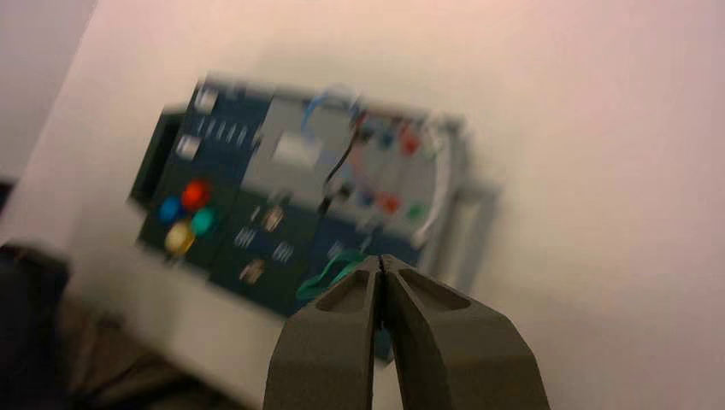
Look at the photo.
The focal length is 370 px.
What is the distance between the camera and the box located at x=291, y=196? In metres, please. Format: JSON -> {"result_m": 0.356}
